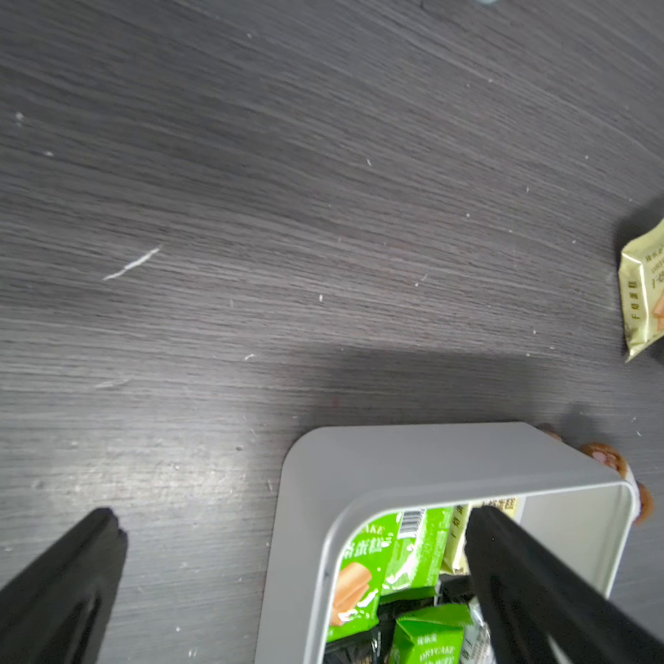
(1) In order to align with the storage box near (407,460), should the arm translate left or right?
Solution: right
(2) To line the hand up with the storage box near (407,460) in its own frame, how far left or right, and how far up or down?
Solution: It's 5.7 centimeters right and 4.0 centimeters down.
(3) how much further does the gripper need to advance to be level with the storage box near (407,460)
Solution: About 6.2 centimeters, forward only.
